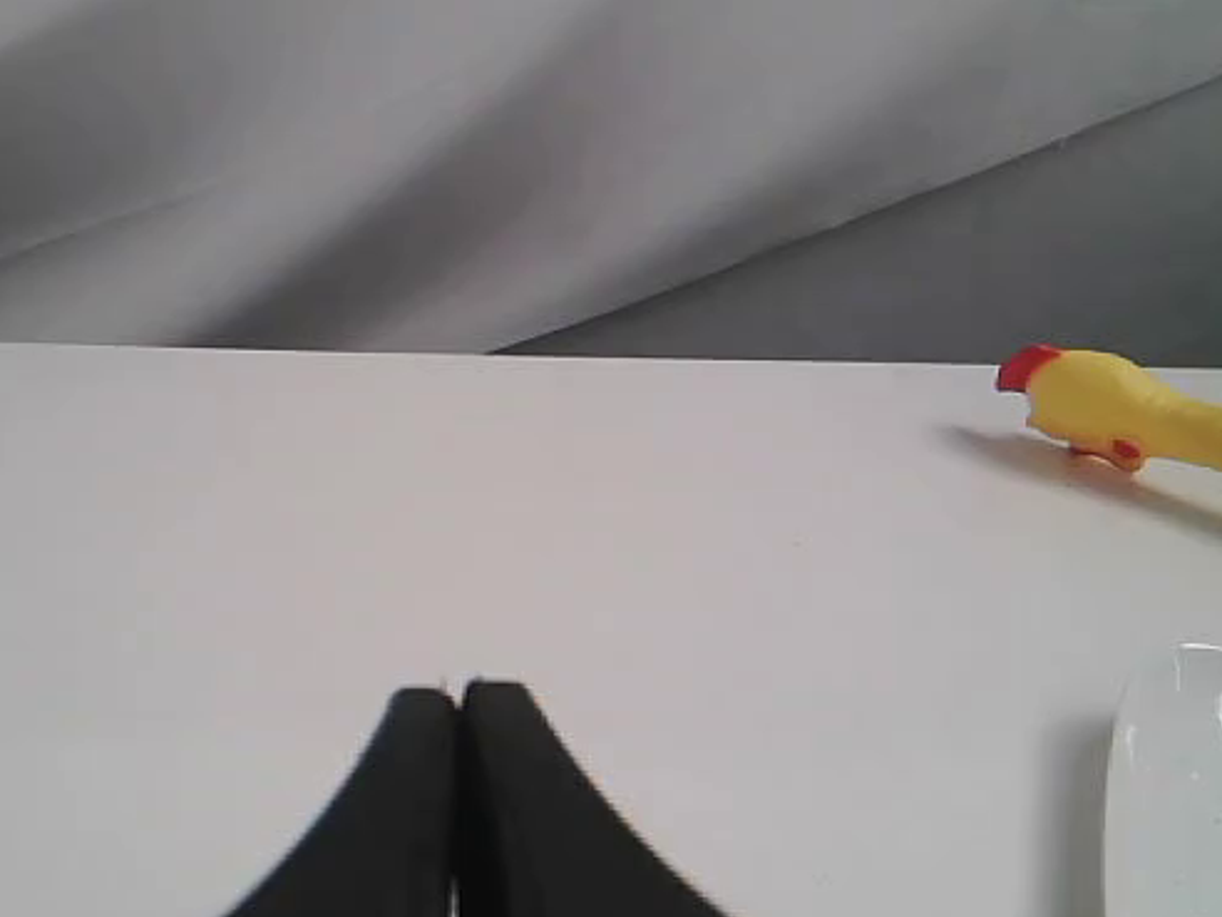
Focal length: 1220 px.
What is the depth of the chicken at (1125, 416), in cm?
50.3
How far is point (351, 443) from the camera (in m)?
0.556
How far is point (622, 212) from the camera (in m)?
0.778
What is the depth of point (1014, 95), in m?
0.726
